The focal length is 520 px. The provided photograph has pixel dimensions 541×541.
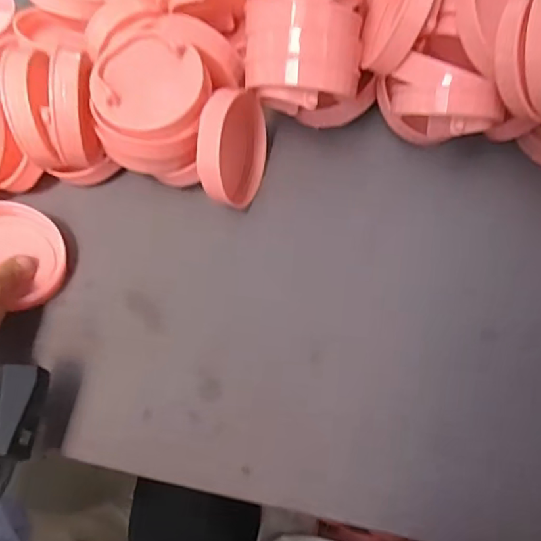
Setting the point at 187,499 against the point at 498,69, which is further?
the point at 187,499

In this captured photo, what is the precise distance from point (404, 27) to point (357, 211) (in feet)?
0.501

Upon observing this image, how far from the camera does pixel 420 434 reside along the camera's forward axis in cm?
40.4

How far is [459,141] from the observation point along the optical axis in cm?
53.2

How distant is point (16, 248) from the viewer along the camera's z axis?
516 millimetres

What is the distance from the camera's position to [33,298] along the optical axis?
0.488 m

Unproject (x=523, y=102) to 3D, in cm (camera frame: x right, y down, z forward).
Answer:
(18.6, -11.9, 38.8)

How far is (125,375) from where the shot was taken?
0.457 m

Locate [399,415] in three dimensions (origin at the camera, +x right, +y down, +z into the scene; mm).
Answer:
(109, 122, 416)

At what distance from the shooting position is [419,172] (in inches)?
20.57

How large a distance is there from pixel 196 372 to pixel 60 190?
242mm

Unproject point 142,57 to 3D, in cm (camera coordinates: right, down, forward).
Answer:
(-10.1, -16.7, 47.9)

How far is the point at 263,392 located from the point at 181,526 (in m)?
0.217

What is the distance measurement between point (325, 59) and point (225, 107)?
8.9 cm

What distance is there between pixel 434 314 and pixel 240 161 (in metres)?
0.225

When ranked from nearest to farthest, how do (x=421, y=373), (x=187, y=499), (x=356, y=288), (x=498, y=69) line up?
1. (x=498, y=69)
2. (x=421, y=373)
3. (x=356, y=288)
4. (x=187, y=499)

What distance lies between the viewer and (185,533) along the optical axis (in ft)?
1.742

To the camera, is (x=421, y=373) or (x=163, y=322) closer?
(x=421, y=373)

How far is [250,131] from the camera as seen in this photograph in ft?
1.679

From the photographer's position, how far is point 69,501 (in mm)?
858

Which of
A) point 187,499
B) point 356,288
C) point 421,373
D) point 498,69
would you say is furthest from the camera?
point 187,499

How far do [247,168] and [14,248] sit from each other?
225mm
